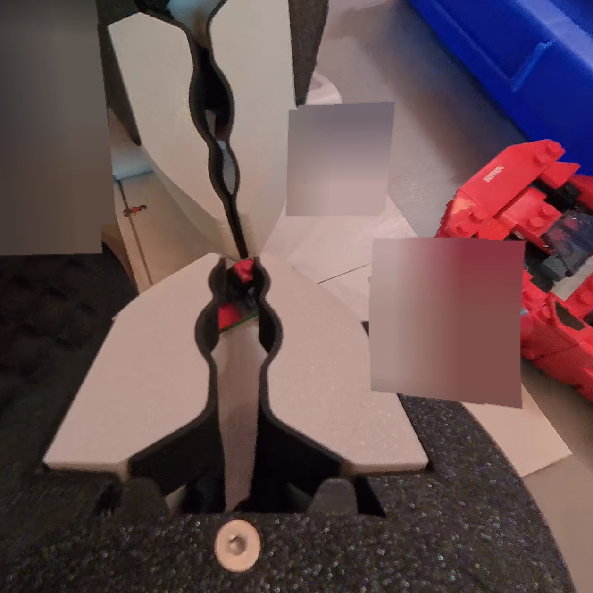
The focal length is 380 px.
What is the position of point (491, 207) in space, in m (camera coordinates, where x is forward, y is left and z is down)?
(0.154, -0.070, -0.034)

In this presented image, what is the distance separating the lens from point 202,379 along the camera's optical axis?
0.077 m

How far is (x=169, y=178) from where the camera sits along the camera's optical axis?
13.1 cm

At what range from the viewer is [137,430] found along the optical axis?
0.217 feet

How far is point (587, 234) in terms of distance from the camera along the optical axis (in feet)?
0.505

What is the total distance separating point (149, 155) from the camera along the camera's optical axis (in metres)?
0.130

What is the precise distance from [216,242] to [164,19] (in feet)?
0.254

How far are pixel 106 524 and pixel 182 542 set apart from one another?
1.1cm

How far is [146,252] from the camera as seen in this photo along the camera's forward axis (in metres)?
0.167

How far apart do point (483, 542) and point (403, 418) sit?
0.021 meters

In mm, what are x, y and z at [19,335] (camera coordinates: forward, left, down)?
(129, 105, 14)

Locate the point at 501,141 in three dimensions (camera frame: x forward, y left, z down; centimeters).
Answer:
(21.2, -10.3, -8.1)

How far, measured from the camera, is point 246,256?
149 mm

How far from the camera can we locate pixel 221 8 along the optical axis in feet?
0.387

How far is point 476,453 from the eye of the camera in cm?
7.1
